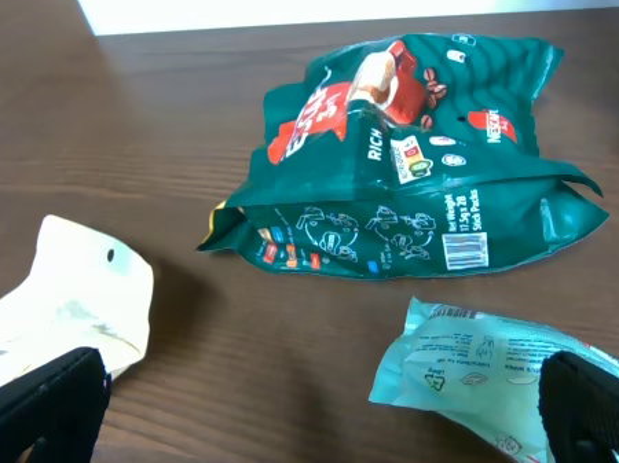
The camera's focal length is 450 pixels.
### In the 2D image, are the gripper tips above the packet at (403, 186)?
No.

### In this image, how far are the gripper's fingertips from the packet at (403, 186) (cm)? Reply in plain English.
15.1 cm from the fingertips.

